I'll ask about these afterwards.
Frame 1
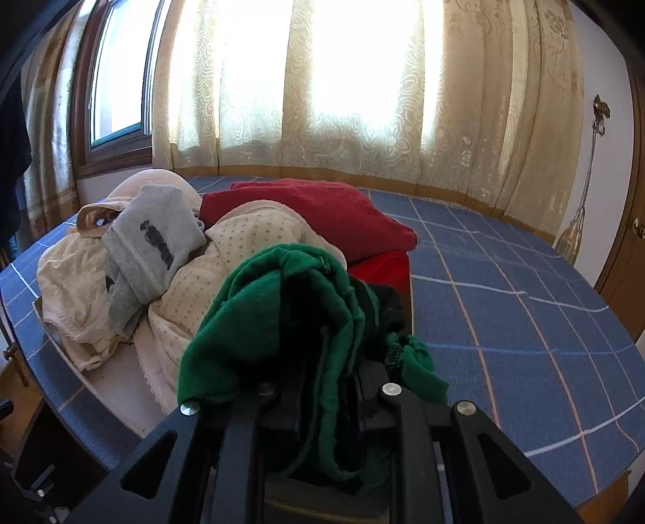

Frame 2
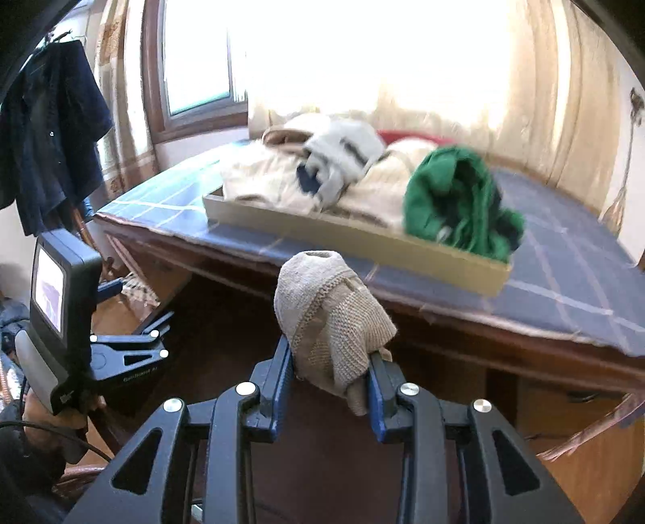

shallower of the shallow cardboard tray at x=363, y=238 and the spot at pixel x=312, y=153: shallow cardboard tray at x=363, y=238
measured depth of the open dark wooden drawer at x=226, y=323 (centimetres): 35.1
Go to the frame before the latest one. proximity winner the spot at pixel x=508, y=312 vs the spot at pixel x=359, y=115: spot at pixel x=508, y=312
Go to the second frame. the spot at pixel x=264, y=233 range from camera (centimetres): 24.7
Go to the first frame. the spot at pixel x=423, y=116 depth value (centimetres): 39.1
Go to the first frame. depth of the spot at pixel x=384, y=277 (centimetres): 16.3
